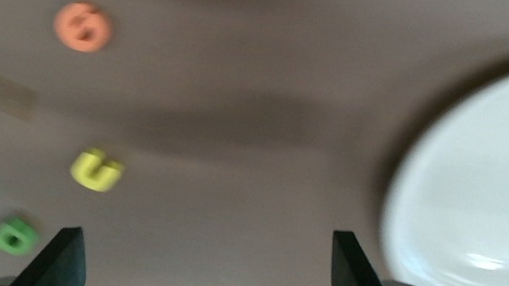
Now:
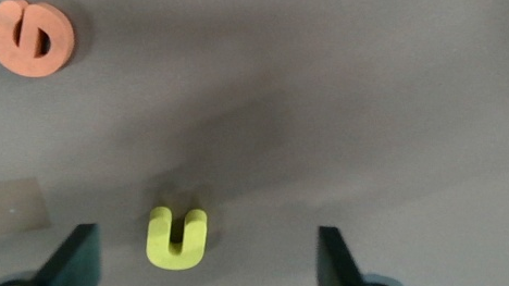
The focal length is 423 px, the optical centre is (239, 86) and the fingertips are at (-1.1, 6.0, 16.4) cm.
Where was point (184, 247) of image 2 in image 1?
[98, 177]
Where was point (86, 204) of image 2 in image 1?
[53, 128]
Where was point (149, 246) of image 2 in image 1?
[74, 165]
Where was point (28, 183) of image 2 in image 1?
[31, 92]
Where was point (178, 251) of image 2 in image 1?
[94, 178]
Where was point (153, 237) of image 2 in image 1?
[80, 162]
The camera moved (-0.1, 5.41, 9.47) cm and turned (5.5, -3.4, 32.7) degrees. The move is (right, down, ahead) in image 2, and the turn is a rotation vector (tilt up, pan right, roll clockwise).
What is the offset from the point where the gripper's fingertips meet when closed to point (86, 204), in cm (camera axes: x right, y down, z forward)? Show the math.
In image 1: (53, 128)
Lens distortion: small
Without the rotation = (53, 128) rotated by (-5.5, 3.4, -32.7) degrees = (140, 254)
Shift in x = 140 - 86 = 54 px
Pixels from centre = 140 - 239 = -99 px
Depth = (focal length * move right - pixels from centre * move ahead) / shift = (423 * (-0.1) - (-99) * 9.47) / 54 = (-42.3 - (-937.53)) / 54 = 895.23 / 54 = 16.6 cm
Right of the camera = (x - centre x) * depth / focal length = (86 - 239) * 16.6 / 423 = -6.0 cm
Down from the camera = (y - centre y) * depth / focal length = (204 - 86) * 16.6 / 423 = 4.6 cm
From the fingertips = (right, down, depth) - fingertips = (-6.0, 4.6, 16.6) - (-1.1, 6.0, 16.4) = (-4.9, -1.4, 0.2) cm
Between the fingers? maybe
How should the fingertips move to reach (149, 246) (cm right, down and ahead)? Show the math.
In image 1: (74, 165)
Lens distortion: small
Without the rotation = (74, 165) rotated by (-5.5, 3.4, -32.7) degrees = (177, 276)
Shift in y = 276 - 246 = 30 px
Pixels from centre = 276 - 86 = 190 px
Depth = (focal length * move down - pixels from centre * move ahead) / shift = (423 * 5.41 - 190 * 9.47) / 30 = (2288.43 - 1799.3) / 30 = 489.13 / 30 = 16.3 cm
Right of the camera = (x - centre x) * depth / focal length = (149 - 239) * 16.3 / 423 = -3.5 cm
Down from the camera = (y - centre y) * depth / focal length = (246 - 86) * 16.3 / 423 = 6.2 cm
From the fingertips = (right, down, depth) - fingertips = (-3.5, 6.2, 16.3) - (-1.1, 6.0, 16.4) = (-2.4, 0.2, -0.1) cm
Between the fingers? maybe
